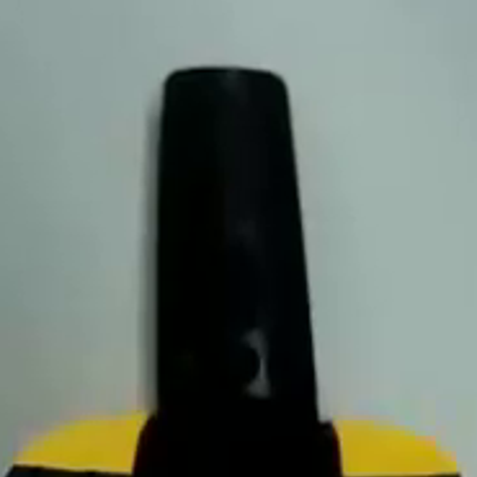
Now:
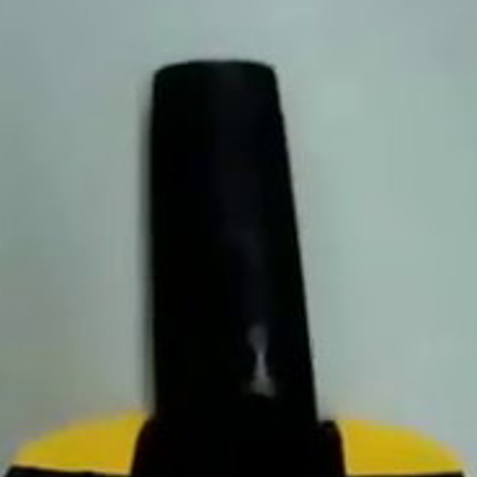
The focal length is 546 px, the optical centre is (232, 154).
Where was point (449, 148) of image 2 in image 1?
out of view
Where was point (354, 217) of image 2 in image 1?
[453, 200]
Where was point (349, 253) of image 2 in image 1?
[452, 232]
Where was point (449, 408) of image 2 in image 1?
out of view
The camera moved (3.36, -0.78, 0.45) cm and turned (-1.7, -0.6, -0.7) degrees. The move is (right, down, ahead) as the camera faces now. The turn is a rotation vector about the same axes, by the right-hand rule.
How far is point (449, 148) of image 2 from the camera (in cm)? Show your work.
Match in image 1: out of view, so can't triangulate
Estimated depth ≈ 16.0 cm
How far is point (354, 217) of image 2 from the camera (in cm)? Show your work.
Match in image 1: (453, 200)
Lens distortion: too large to triangulate
Estimated depth ≈ 14.9 cm
